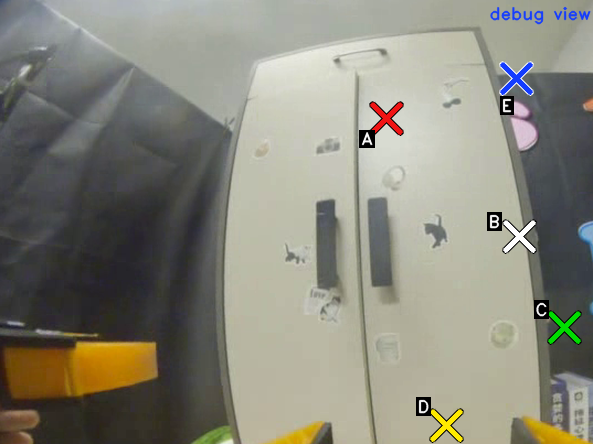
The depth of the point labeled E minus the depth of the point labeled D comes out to 57.6 centimetres.
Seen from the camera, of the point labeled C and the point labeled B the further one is the point labeled C.
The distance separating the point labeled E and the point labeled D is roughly 119.6 centimetres.
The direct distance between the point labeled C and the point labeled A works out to 73.0 centimetres.
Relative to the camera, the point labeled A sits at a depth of 50.5 centimetres.
